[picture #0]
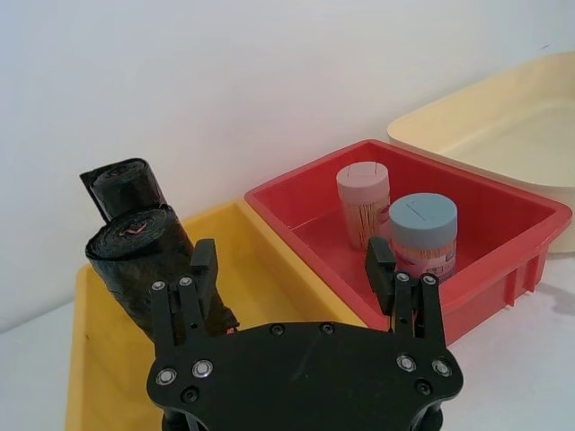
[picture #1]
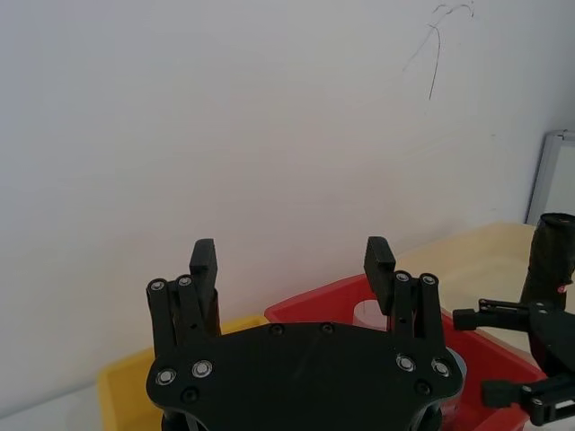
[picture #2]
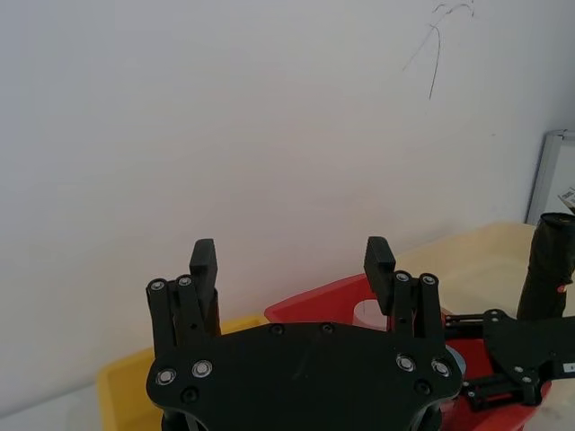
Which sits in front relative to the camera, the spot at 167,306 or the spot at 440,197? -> spot at 167,306
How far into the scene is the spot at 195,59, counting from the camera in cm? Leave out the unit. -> 38.2
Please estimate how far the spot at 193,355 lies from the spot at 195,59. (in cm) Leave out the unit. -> 35.5
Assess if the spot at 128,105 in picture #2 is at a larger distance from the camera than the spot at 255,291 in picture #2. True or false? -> false
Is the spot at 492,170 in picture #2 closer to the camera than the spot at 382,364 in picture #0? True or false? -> false
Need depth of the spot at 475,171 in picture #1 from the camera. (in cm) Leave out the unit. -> 72.3
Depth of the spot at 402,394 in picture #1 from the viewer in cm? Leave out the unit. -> 9.3
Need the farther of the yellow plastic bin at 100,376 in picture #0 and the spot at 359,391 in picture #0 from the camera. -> yellow plastic bin at 100,376 in picture #0
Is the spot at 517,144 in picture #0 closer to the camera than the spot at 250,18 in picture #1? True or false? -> false
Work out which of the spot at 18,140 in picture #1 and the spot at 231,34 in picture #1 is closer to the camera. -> spot at 18,140 in picture #1
